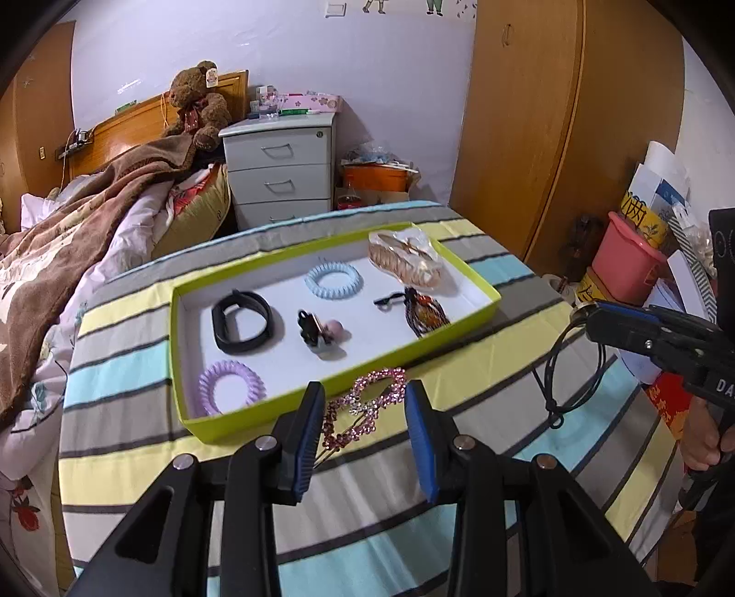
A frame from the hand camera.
line length point <336, 173> to the wardrobe at <551, 115>: 35 inches.
depth to the pink ball at <335, 329>: 9 inches.
lens-to-striped cloth at <414, 529> distance: 5 inches.
